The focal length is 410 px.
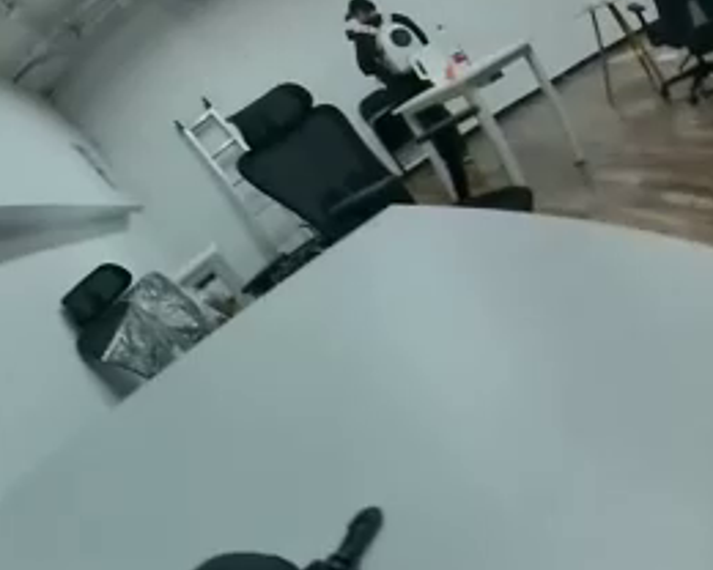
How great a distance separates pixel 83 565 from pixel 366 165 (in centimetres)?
153.8

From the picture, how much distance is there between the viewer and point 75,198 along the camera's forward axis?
208.4 cm

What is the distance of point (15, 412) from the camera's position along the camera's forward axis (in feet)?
2.649

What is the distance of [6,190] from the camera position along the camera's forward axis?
1.337 meters

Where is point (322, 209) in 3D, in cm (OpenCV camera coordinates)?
(-10.5, -24.8, 144.4)

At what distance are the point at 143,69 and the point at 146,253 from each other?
81.05 inches

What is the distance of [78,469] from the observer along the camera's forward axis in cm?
47.8

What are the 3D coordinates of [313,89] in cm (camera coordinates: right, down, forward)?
(-32.4, -200.6, 442.1)

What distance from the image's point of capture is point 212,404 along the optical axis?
442 mm

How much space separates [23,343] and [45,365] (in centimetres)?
10.7

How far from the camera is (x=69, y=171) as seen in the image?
2392mm

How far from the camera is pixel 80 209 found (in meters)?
2.181

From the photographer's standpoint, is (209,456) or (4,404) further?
(4,404)

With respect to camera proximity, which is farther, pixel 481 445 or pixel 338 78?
pixel 338 78

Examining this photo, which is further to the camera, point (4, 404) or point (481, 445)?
point (4, 404)

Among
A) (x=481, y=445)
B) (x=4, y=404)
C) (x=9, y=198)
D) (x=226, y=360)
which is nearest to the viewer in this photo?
(x=481, y=445)

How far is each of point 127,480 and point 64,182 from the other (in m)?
2.411

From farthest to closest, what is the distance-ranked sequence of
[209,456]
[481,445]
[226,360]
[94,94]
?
1. [94,94]
2. [226,360]
3. [209,456]
4. [481,445]

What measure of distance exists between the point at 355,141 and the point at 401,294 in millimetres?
1308

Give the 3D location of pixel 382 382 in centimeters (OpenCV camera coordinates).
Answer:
(2.2, 7.2, 32.5)

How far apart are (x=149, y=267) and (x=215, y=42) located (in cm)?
253.4

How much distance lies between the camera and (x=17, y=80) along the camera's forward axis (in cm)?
287.5

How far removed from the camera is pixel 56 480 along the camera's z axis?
1.584ft
